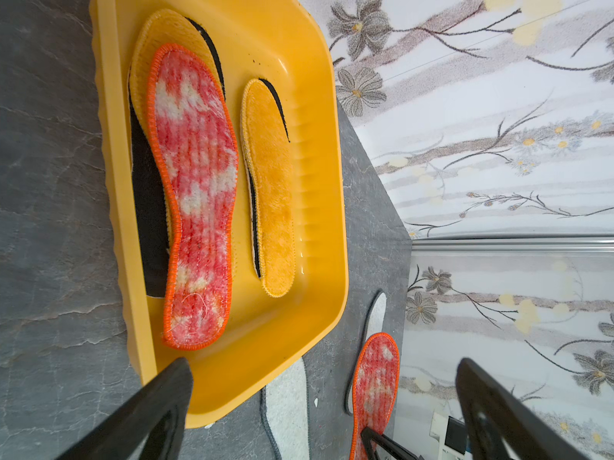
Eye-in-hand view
### Give me the range from the camera to the spot at pixel (68,319). Round it.
7 inches

### If I'm looking through this camera, how far away is the spot at pixel (325,148)? Round it.
13 inches

### how far away is the spot at pixel (311,343) from the camera in this shot
Round it.
11 inches

